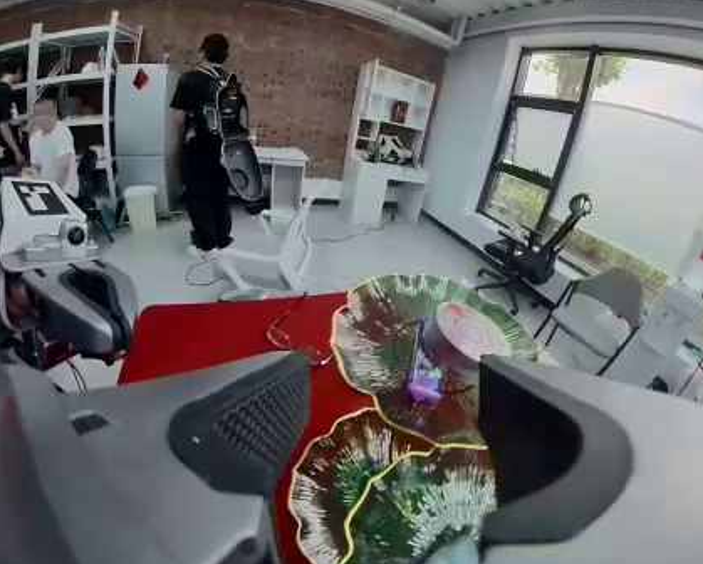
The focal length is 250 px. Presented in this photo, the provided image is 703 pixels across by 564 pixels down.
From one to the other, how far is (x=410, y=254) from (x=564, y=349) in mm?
1713

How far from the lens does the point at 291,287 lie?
1.344m

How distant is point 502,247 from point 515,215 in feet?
3.378

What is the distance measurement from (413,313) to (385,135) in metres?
3.217

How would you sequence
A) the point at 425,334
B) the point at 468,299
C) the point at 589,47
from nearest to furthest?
the point at 425,334
the point at 468,299
the point at 589,47

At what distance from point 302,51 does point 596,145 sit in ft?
11.117

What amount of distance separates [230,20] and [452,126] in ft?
10.021

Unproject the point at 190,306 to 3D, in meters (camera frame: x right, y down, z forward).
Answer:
(-0.360, 0.064, 0.545)

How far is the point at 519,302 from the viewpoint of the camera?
2.065 metres

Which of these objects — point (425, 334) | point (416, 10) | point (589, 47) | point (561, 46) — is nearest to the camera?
point (425, 334)

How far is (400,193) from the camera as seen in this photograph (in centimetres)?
354.1

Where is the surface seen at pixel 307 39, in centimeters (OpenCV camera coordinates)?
(-64.0, -276.4, 216.6)

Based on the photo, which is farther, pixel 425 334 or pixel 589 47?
pixel 589 47

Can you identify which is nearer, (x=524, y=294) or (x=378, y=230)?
(x=524, y=294)

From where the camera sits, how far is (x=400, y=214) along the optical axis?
11.704 feet

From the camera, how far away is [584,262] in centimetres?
186.0

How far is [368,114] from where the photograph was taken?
2593 mm

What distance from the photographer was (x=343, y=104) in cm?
276.1

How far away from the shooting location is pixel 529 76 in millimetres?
1880

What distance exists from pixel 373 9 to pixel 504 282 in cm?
326.4

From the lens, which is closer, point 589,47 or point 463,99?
point 589,47

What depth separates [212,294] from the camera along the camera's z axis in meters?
1.744

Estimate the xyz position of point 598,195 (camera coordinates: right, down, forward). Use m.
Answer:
(2.280, -0.713, 1.597)
